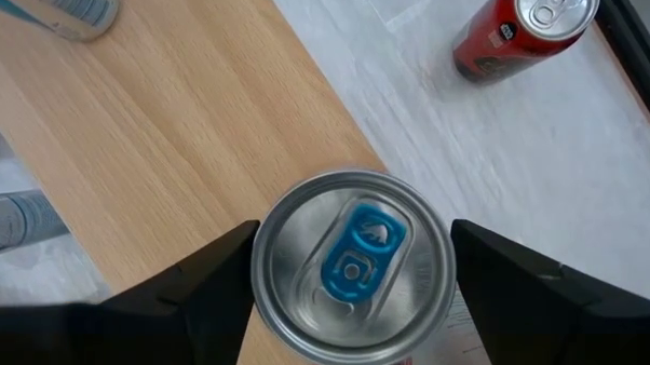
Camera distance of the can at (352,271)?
It's roughly 8.9cm from the lens.
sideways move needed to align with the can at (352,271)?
About 0.3cm left.
